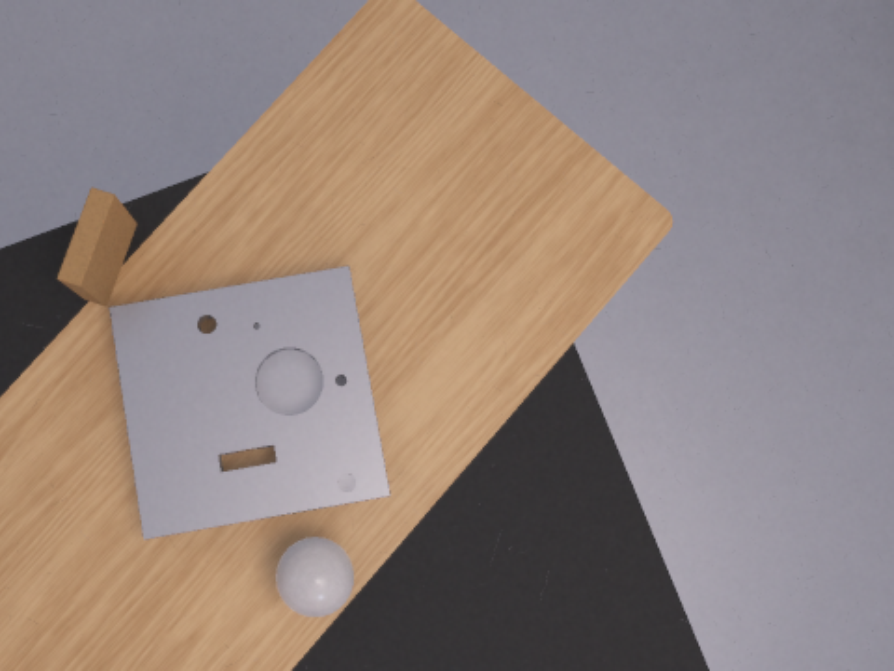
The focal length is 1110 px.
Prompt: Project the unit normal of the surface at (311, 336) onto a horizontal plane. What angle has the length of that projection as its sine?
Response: 0 degrees

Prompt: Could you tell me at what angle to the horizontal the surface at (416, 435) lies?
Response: 0 degrees

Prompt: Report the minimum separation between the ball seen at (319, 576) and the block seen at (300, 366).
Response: 0.8 inches

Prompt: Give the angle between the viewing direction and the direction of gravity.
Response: 10 degrees

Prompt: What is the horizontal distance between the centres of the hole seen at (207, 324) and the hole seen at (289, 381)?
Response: 3.0 inches

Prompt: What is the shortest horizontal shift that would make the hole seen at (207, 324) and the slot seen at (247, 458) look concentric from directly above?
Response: 4.1 inches

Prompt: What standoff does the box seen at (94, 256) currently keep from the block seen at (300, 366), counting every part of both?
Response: 0.3 inches

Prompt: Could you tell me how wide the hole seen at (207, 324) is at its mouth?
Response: 0.6 inches

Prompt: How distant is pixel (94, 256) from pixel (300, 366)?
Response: 6.9 inches

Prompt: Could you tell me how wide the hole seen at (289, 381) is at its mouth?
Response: 2.0 inches

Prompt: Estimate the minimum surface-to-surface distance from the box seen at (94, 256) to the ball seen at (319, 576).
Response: 9.1 inches

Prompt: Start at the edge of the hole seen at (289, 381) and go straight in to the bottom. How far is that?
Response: 0.5 inches

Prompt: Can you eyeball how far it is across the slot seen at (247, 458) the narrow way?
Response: 0.5 inches

